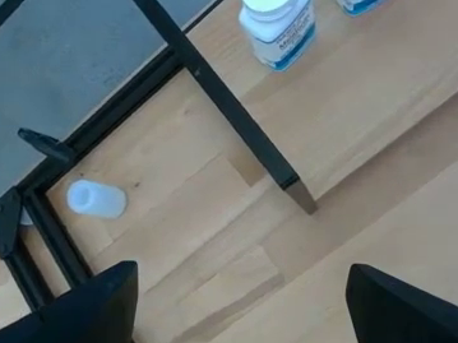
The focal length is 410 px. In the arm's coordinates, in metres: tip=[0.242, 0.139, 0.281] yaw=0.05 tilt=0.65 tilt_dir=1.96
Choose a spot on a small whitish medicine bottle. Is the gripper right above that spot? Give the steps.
Small whitish medicine bottle: at (277, 17)
Where the gripper would land: (295, 310)
Offset right in the image ≈ 0.006 m (as if seen from straight overhead; perspective puts the point's pixel left of the landing spot)
Offset up in the image ≈ 0.194 m
Image right, in the arm's axes = (cos(yaw), sin(yaw)) = (cos(0.05), sin(0.05)) = (0.999, 0.050)
Image up, in the arm's axes = (-sin(yaw), cos(yaw)) = (-0.050, 0.999)
Move = offset right · image right + offset up · image up = 0.006 · (0.999, 0.050) + 0.194 · (-0.050, 0.999) = (-0.004, 0.194) m
New position = tip + move = (0.242, 0.139) + (-0.004, 0.194) = (0.238, 0.333) m
Distance to move = √((-0.004)² + 0.194²) = 0.194 m
Lined up (within 0.02 m)? 0.194 ≥ 0.02, so no
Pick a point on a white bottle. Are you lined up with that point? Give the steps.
White bottle: at (96, 198)
Where the gripper would land: (295, 310)
Offset right in the image ≈ -0.177 m
Offset up in the image ≈ 0.104 m
Image right, in the arm's axes = (cos(yaw), sin(yaw)) = (cos(0.05), sin(0.05)) = (0.999, 0.050)
Image up, in the arm's axes = (-sin(yaw), cos(yaw)) = (-0.050, 0.999)
Move = offset right · image right + offset up · image up = -0.177 · (0.999, 0.050) + 0.104 · (-0.050, 0.999) = (-0.182, 0.095) m
New position = tip + move = (0.242, 0.139) + (-0.182, 0.095) = (0.060, 0.234) m
Distance to move = √((-0.182)² + 0.095²) = 0.205 m
Lined up (within 0.02 m)? 0.205 ≥ 0.02, so no
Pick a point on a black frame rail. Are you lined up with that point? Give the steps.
Black frame rail: at (26, 197)
Where the gripper would land: (295, 310)
Offset right in the image ≈ -0.287 m
Offset up in the image ≈ 0.125 m
Image right, in the arm's axes = (cos(yaw), sin(yaw)) = (cos(0.05), sin(0.05)) = (0.999, 0.050)
Image up, in the arm's axes = (-sin(yaw), cos(yaw)) = (-0.050, 0.999)
Move = offset right · image right + offset up · image up = -0.287 · (0.999, 0.050) + 0.125 · (-0.050, 0.999) = (-0.293, 0.111) m
New position = tip + move = (0.242, 0.139) + (-0.293, 0.111) = (-0.051, 0.250) m
Distance to move = √((-0.293)² + 0.111²) = 0.313 m
Lined up (within 0.02 m)? 0.313 ≥ 0.02, so no
